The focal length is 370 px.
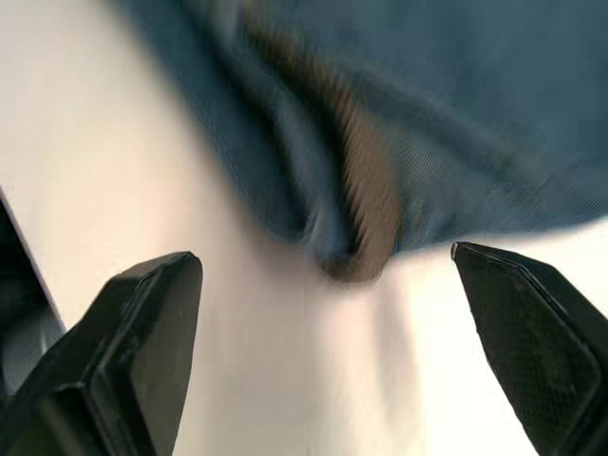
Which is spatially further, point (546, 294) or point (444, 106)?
point (444, 106)

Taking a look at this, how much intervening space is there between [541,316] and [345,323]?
8.4cm

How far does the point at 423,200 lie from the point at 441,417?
0.07 m

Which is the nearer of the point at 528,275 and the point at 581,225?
the point at 528,275

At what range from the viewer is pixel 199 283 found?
101 millimetres

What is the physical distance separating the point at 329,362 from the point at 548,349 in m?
0.09

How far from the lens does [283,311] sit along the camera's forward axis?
0.15m

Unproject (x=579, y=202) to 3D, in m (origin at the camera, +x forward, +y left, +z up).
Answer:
(0.133, -0.101, 0.007)

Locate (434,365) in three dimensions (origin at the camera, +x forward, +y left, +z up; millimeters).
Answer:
(130, -47, -51)

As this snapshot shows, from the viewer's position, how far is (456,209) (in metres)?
0.13

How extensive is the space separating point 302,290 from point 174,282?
0.253 feet

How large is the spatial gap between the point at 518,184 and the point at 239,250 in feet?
0.37

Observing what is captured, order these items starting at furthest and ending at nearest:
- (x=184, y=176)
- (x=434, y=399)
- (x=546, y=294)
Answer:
(x=184, y=176) → (x=434, y=399) → (x=546, y=294)

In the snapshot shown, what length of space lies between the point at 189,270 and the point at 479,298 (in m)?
0.07

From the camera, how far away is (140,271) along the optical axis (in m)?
0.08

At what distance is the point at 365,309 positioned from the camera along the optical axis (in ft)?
0.47

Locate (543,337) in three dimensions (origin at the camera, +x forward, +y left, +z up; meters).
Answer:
(0.065, -0.043, -0.021)

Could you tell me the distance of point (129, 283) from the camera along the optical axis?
0.07 metres

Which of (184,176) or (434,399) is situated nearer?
(434,399)

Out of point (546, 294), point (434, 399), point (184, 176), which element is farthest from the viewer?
point (184, 176)

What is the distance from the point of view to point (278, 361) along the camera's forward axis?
0.460ft

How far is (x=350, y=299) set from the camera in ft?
0.47

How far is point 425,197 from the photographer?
12.9 cm
